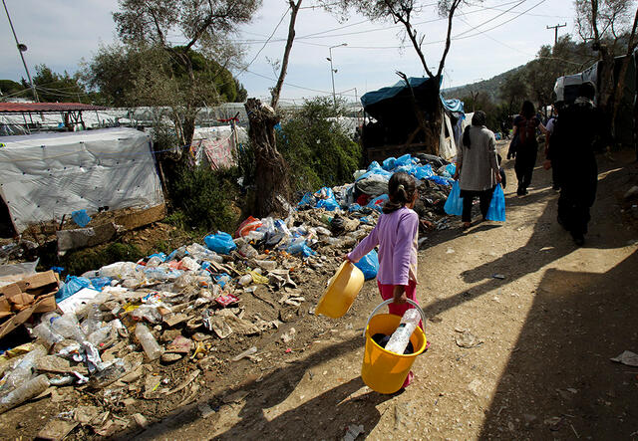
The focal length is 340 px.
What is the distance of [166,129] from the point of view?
8.95 m

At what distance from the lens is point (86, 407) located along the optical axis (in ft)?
8.39

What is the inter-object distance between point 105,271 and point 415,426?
4.72 metres

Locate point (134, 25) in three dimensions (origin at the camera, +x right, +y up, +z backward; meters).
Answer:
(-7.71, 8.15, -14.12)

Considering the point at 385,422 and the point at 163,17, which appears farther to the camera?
the point at 163,17

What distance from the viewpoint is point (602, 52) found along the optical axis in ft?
27.7

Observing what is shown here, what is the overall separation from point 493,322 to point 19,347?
4.19 m

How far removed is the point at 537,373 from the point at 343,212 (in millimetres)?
4838

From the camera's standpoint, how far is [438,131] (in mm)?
11172

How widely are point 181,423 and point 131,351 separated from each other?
3.69ft

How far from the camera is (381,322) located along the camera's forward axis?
203 centimetres

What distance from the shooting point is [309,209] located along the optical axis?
7.21 meters

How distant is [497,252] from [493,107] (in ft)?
102

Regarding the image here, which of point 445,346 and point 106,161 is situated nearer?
point 445,346

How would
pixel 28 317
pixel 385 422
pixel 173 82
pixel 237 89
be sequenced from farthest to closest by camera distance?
1. pixel 237 89
2. pixel 173 82
3. pixel 28 317
4. pixel 385 422

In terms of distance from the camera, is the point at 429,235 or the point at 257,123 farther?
the point at 257,123

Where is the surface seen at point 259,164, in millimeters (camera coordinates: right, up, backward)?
(-1252, 1178, -7145)

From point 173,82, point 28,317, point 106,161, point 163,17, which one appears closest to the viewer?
point 28,317

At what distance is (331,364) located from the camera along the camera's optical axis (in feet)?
8.70

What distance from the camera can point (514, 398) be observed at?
6.76 feet

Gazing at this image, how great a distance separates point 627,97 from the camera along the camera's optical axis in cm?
835

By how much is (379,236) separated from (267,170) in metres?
5.23

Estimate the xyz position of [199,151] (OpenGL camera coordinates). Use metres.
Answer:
(-3.77, 2.18, -10.70)
